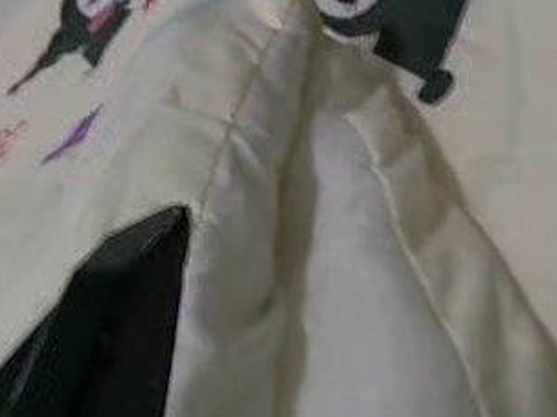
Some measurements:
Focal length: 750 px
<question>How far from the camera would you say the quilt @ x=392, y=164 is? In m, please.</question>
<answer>0.25 metres</answer>
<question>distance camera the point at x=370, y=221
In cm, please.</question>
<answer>22 centimetres</answer>
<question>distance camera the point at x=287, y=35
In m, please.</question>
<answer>0.28 metres</answer>
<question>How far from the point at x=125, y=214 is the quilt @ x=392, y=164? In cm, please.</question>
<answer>9 centimetres</answer>
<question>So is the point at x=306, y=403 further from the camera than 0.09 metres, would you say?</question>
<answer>yes</answer>
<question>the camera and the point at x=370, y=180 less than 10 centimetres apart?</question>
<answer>no</answer>
